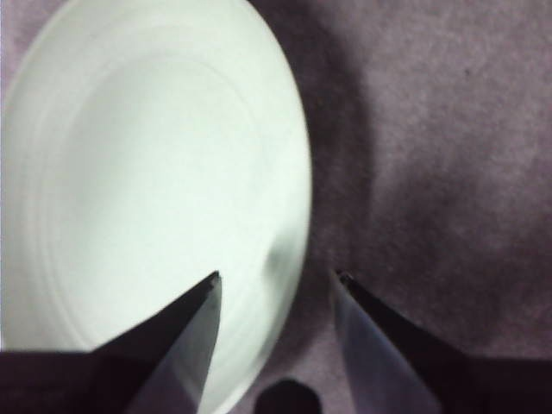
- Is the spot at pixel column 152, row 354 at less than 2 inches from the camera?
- no
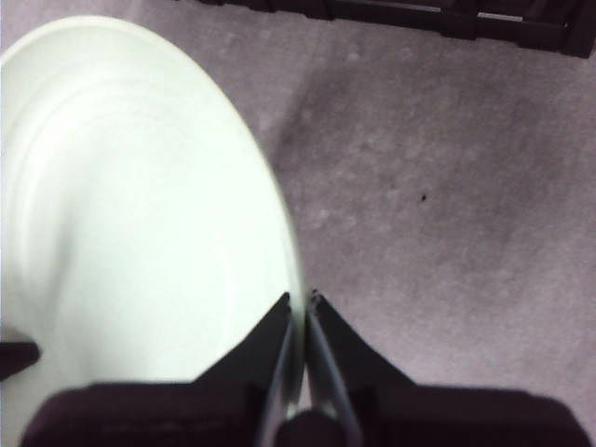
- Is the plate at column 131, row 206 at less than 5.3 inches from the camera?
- no
